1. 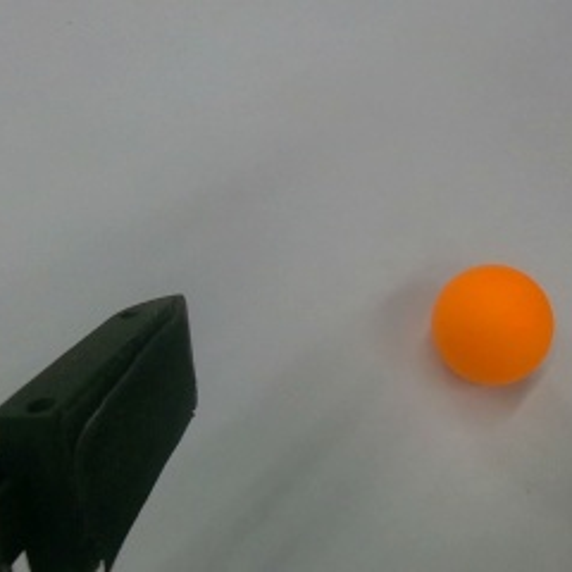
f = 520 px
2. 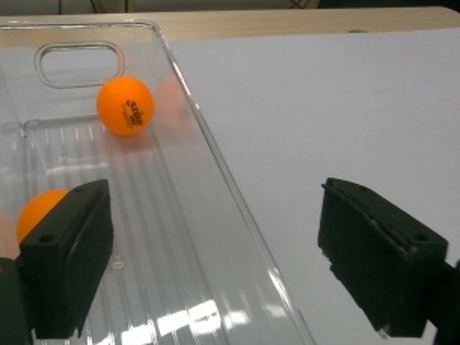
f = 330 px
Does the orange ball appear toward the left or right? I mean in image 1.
right
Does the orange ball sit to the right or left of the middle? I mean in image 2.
left
